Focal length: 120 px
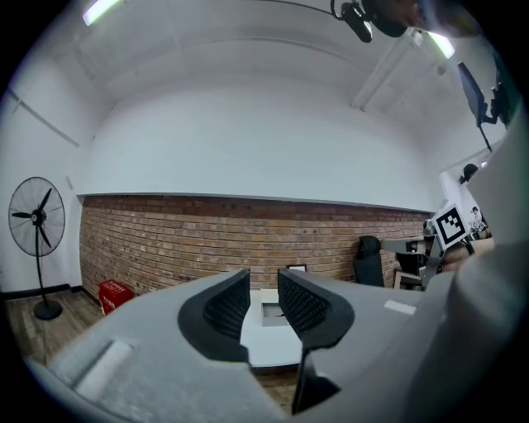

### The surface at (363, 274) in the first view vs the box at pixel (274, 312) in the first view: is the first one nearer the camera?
No

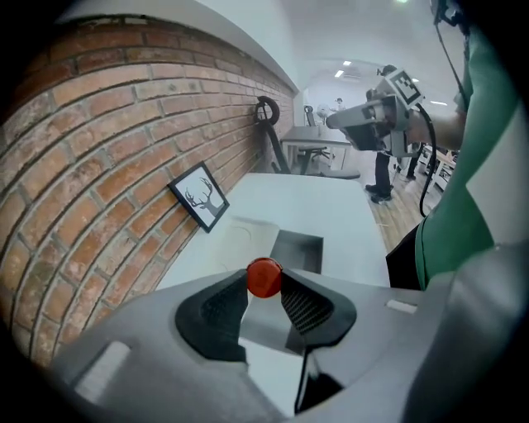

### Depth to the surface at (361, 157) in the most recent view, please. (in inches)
Close to 73.3 inches.

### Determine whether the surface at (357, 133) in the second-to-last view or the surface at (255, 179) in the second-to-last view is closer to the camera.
The surface at (255, 179) in the second-to-last view, by the look of it.

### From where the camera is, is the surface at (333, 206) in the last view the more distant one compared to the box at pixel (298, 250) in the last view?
Yes

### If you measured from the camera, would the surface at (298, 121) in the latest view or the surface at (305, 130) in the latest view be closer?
The surface at (305, 130) in the latest view is closest.

